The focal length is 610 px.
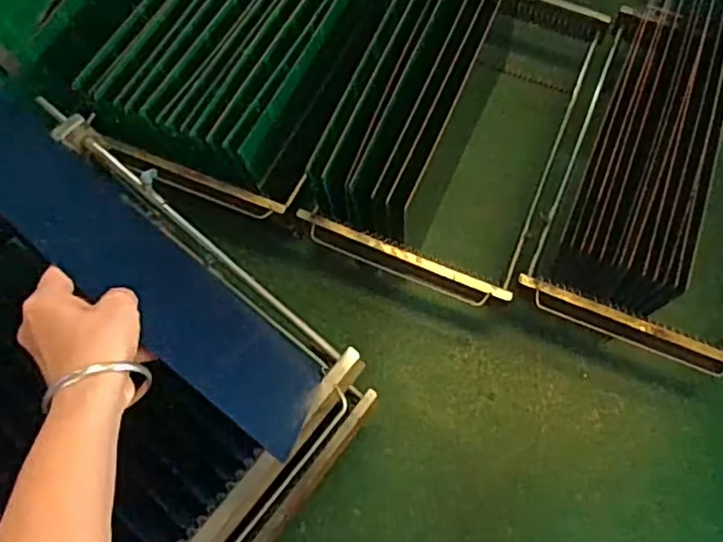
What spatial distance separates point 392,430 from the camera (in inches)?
49.11

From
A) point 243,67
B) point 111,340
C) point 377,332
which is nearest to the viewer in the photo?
point 111,340

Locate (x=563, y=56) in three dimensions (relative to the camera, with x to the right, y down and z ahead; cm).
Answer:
(50.4, -53.3, 140.1)

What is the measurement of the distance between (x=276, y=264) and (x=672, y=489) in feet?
3.08

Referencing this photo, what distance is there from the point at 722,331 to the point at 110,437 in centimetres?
126.6

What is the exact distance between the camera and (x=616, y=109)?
1052 millimetres

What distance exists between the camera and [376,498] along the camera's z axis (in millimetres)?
1234

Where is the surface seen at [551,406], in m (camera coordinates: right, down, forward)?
(0.400, 0.274, 1.265)

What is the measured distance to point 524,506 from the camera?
1.21 m

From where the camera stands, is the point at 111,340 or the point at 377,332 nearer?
the point at 111,340

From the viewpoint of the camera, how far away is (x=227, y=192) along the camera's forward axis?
116.0 cm

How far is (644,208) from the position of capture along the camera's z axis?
0.96 metres

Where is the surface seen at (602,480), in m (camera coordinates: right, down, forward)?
(0.489, 0.413, 1.227)

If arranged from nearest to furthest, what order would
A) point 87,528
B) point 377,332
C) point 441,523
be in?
point 87,528
point 441,523
point 377,332

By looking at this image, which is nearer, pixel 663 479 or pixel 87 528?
pixel 87 528

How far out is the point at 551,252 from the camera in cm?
108.6

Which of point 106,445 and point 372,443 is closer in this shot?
point 106,445

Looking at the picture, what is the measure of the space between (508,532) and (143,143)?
99.1 centimetres

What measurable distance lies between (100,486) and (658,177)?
2.899ft

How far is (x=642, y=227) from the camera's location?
3.148 feet

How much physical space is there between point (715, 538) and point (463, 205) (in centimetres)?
86.9

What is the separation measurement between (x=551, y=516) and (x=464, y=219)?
67.0cm

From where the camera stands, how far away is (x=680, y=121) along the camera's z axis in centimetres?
95.8
